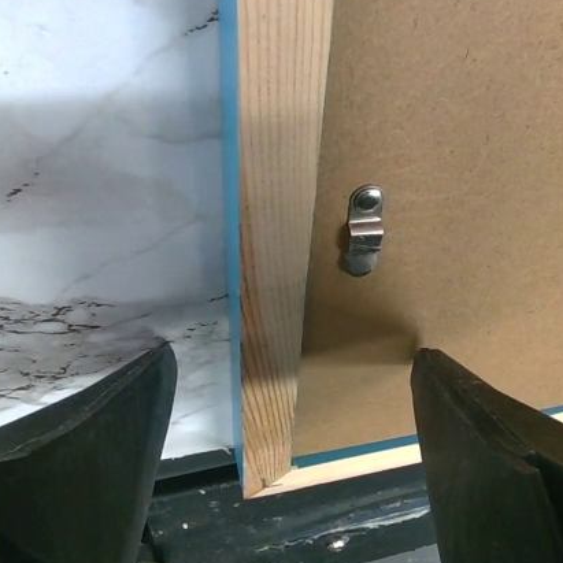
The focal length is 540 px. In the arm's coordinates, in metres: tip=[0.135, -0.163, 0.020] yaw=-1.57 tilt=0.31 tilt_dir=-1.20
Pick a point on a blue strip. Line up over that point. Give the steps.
Blue strip: pixel (226, 23)
Going straight down, the gripper lands at: (297, 361)
Offset right in the picture ≈ -0.008 m
Offset up in the picture ≈ 0.087 m
Picture right, in the arm's axes = (cos(yaw), sin(yaw)) = (cos(-1.57), sin(-1.57)) = (0.001, -1.000)
Picture up, in the arm's axes = (-sin(yaw), cos(yaw)) = (1.000, 0.001)
Move = offset right × picture right + offset up × picture up = -0.008 × (0.001, -1.000) + 0.087 × (1.000, 0.001) = (0.087, 0.008) m
Target = tip + move = (0.135, -0.163) + (0.087, 0.008) = (0.222, -0.155) m
Distance to move = √(0.087² + 0.008²) = 0.087 m
Lined up before the move (within 0.02 m)? 0.087 ≥ 0.02, so no
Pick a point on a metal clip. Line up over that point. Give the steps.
Metal clip: pixel (366, 202)
Going straight down, the gripper lands at: (297, 361)
Offset right in the picture ≈ 0.018 m
Offset up in the picture ≈ 0.047 m
Picture right, in the arm's axes = (cos(yaw), sin(yaw)) = (cos(-1.57), sin(-1.57)) = (0.001, -1.000)
Picture up, in the arm's axes = (-sin(yaw), cos(yaw)) = (1.000, 0.001)
Move = offset right × picture right + offset up × picture up = 0.018 × (0.001, -1.000) + 0.047 × (1.000, 0.001) = (0.047, -0.018) m
Target = tip + move = (0.135, -0.163) + (0.047, -0.018) = (0.182, -0.181) m
Distance to move = √(0.047² + (-0.018)²) = 0.050 m
Lined up before the move (within 0.02 m)? 0.050 ≥ 0.02, so no
